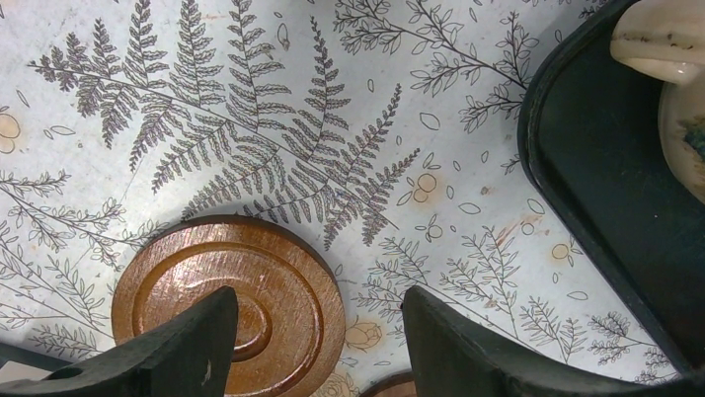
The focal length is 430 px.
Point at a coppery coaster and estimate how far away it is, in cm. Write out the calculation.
Position in the image: (232, 251)
Edges: (148, 247), (327, 377)
Size in pixels = √((327 - 148)² + (377 - 247)²) = 221 px
Physical size ≈ 10.6 cm
Depth = focal length · physical size / size in pixels = 430 · 10.6 / 221 = 20.6 cm
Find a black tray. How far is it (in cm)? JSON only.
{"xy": [659, 244], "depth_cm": 20.9}
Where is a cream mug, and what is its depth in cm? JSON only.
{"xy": [673, 37], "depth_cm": 11.9}
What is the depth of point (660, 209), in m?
0.202
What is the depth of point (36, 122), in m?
0.173
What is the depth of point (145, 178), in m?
0.184
